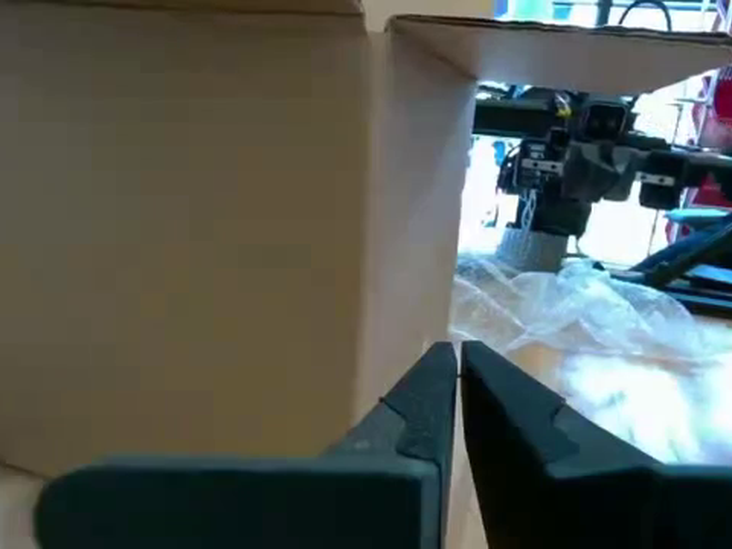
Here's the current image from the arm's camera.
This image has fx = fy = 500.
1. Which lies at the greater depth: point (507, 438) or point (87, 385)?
Point (87, 385).
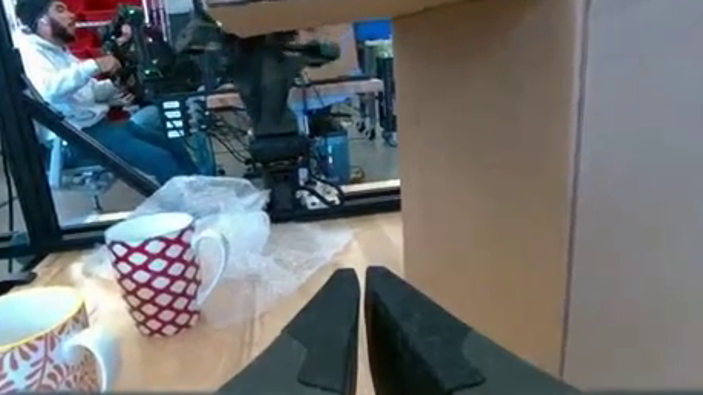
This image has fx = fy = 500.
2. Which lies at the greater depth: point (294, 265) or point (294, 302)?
Point (294, 265).
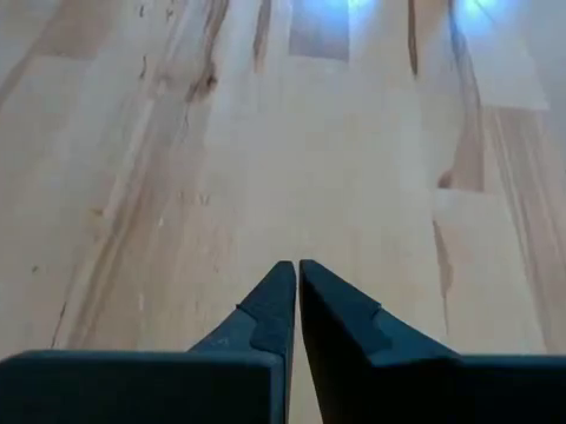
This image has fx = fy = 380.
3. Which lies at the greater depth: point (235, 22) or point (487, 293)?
Point (235, 22).
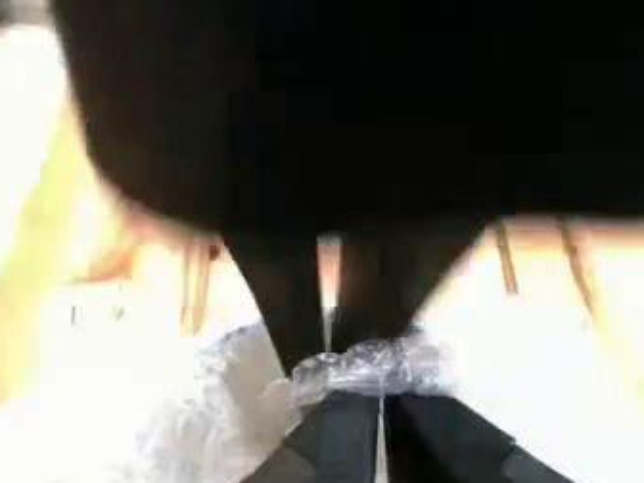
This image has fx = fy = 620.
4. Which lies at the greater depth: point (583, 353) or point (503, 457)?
Point (583, 353).
